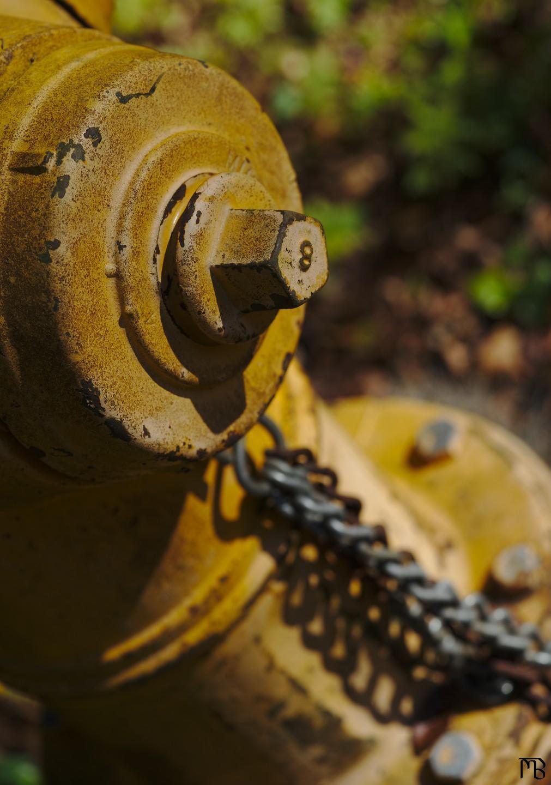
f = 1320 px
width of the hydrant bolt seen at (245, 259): 5.5 cm
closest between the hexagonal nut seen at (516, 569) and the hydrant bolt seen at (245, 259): the hydrant bolt
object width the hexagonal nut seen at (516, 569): 2.5 cm
